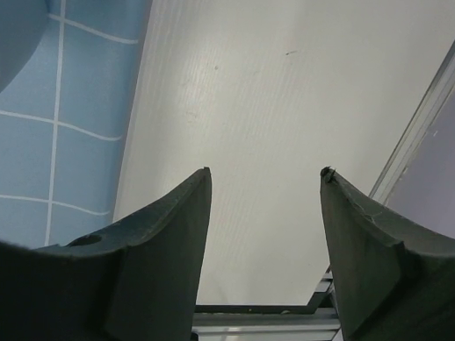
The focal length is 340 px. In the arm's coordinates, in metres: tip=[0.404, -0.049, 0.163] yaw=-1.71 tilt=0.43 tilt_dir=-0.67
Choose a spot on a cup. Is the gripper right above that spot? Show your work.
Cup: pixel (17, 1)
Spot straight below the gripper: (224, 65)
Error right in the picture ≈ -0.111 m
Error up in the picture ≈ 0.061 m
Picture right, in the arm's axes = (cos(yaw), sin(yaw)) = (cos(-1.71), sin(-1.71)) = (-0.139, -0.990)
Picture up, in the arm's axes = (-sin(yaw), cos(yaw)) = (0.990, -0.139)
Move = error right × picture right + error up × picture up = -0.111 × (-0.139, -0.990) + 0.061 × (0.990, -0.139) = (0.076, 0.101) m
New position = tip + move = (0.404, -0.049) + (0.076, 0.101) = (0.480, 0.052) m
Distance to move = √(0.076² + 0.101²) = 0.126 m
Lined up (within 0.02 m)? 0.126 ≥ 0.02, so no
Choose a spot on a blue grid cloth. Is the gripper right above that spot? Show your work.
Blue grid cloth: pixel (60, 120)
Spot straight below the gripper: (224, 65)
Error right in the picture ≈ -0.132 m
Error up in the picture ≈ -0.035 m
Picture right, in the arm's axes = (cos(yaw), sin(yaw)) = (cos(-1.71), sin(-1.71)) = (-0.139, -0.990)
Picture up, in the arm's axes = (-sin(yaw), cos(yaw)) = (0.990, -0.139)
Move = error right × picture right + error up × picture up = -0.132 × (-0.139, -0.990) + (-0.035) × (0.990, -0.139) = (-0.016, 0.136) m
New position = tip + move = (0.404, -0.049) + (-0.016, 0.136) = (0.388, 0.087) m
Distance to move = √((-0.016)² + 0.136²) = 0.137 m
Lined up (within 0.02 m)? 0.137 ≥ 0.02, so no
